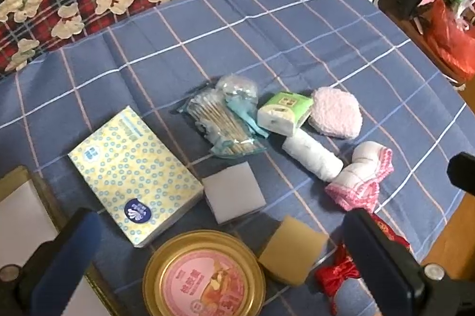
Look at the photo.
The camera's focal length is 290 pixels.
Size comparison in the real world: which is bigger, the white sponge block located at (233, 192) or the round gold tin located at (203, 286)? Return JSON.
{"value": "round gold tin"}
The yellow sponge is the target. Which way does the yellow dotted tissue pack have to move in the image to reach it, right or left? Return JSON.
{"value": "right"}
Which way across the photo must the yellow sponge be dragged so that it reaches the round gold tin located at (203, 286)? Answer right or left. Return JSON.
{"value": "left"}
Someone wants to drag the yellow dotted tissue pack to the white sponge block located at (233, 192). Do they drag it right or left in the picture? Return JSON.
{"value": "right"}
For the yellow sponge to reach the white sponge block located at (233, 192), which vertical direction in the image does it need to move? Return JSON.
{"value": "up"}
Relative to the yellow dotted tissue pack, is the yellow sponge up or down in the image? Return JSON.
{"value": "down"}
